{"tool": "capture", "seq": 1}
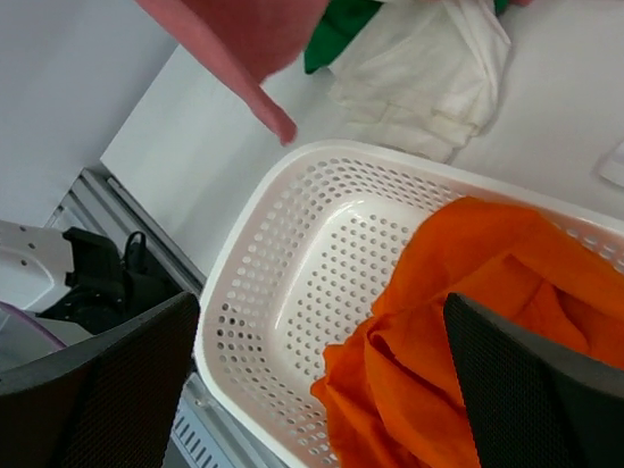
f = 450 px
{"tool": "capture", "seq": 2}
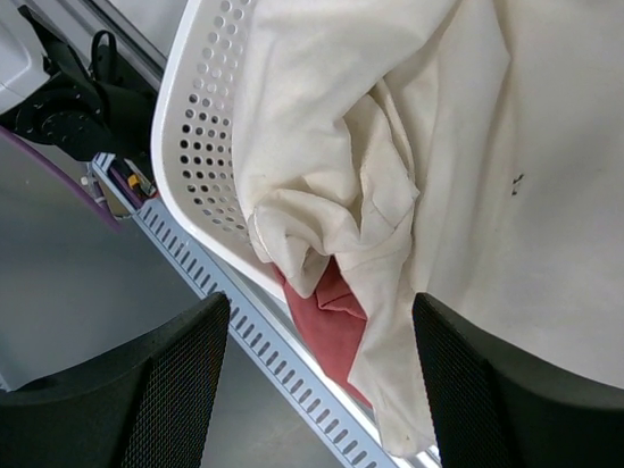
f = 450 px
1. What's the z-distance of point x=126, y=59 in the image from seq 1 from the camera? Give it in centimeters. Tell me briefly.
Roughly 66 centimeters from the viewpoint.
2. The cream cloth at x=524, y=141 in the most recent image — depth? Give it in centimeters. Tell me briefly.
Depth: 16 centimeters.
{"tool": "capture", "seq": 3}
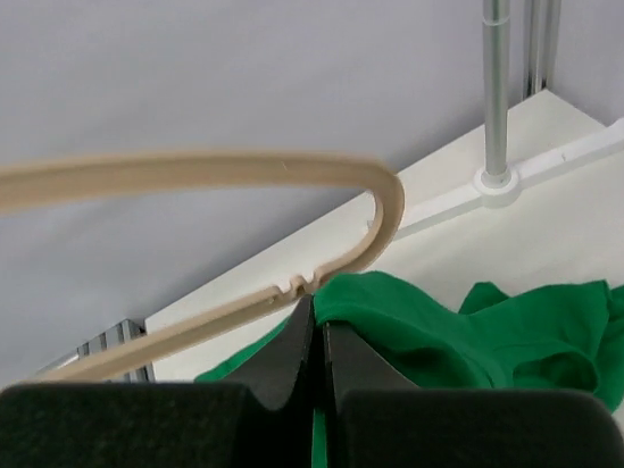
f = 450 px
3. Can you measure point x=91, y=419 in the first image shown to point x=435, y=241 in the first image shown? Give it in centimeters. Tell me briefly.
About 25 centimeters apart.
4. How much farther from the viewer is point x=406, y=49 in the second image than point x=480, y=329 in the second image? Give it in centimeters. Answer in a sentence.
Point x=406, y=49 in the second image is 7 centimeters farther back.
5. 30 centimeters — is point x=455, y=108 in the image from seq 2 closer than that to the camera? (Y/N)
Y
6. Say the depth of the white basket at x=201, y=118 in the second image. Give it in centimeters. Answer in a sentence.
The depth is 36 centimeters.
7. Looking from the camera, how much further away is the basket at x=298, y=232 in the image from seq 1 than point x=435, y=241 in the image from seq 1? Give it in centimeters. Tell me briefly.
Around 15 centimeters deeper.
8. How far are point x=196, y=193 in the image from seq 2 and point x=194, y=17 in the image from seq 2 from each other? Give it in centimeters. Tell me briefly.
Straight line: 12 centimeters.
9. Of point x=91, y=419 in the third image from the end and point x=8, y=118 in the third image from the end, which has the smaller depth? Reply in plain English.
Point x=91, y=419 in the third image from the end, by the look of it.
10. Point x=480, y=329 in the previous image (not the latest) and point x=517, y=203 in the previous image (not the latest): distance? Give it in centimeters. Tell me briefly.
Approximately 8 centimeters.
